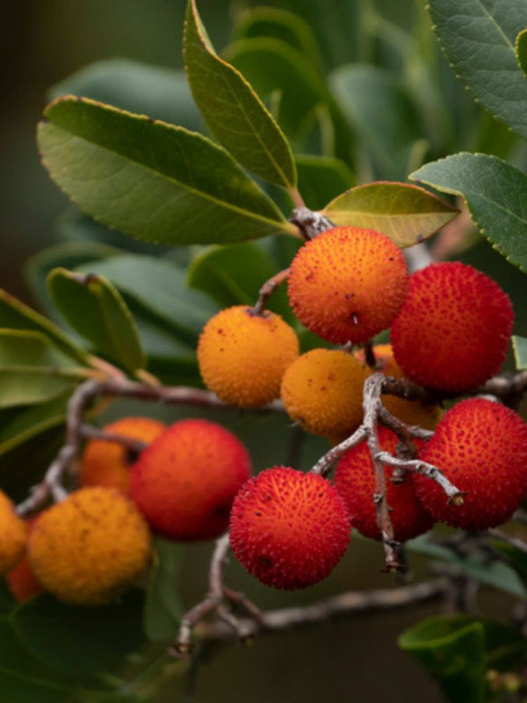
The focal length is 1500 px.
Quick check: the glossy green leaf located at (152,177) wider than 40mm?
Answer: no
How broad is the red fruit located at (452,328), in mm?
Answer: That'd be about 19mm.
For a 40mm opening, is the yellow fruit located at (90,547) narrow enough?
Answer: yes
Which object has the greater depth, the yellow fruit located at (90,547) or the red fruit located at (452,328)?
Answer: The yellow fruit is the more distant one.
Quick one: depth of the glossy green leaf located at (152,177), in mm?
Answer: Somewhere near 247mm.
